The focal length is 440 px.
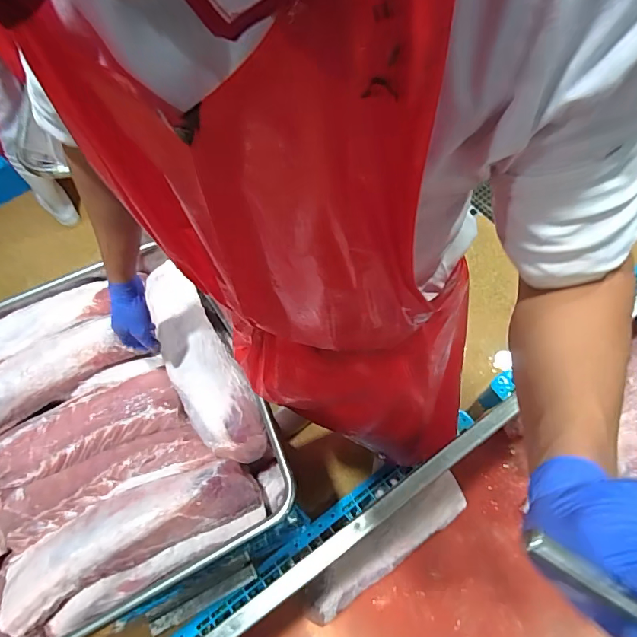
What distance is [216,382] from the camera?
804mm

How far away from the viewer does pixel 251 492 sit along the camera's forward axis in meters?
0.762

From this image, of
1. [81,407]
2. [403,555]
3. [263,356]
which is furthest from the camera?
[403,555]

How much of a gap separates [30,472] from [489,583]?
1040 mm

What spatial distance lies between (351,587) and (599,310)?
3.209 feet

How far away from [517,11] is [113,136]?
0.240 metres

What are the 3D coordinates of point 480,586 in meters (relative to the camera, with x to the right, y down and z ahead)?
(0.401, 0.661, 1.034)

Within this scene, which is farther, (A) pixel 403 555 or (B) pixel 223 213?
(A) pixel 403 555

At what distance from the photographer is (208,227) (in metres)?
0.323

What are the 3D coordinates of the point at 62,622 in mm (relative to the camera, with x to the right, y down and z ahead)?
(-423, 503, 723)

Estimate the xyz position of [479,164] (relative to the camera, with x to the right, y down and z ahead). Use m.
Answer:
(0.093, -0.089, 0.256)

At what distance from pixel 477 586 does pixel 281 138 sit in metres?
1.173

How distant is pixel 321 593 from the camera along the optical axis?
3.310 ft

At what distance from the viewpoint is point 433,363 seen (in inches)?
22.22

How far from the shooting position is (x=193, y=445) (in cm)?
80.8

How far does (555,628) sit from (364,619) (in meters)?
0.458

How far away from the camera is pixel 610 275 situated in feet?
1.045

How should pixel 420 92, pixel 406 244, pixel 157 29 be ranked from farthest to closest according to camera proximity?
1. pixel 406 244
2. pixel 157 29
3. pixel 420 92

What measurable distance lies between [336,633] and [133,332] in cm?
86.9

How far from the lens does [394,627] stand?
3.342 ft

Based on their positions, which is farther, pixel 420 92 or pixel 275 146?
pixel 275 146

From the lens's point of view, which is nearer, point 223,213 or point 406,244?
point 406,244

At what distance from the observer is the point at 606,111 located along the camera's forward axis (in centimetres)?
21.8
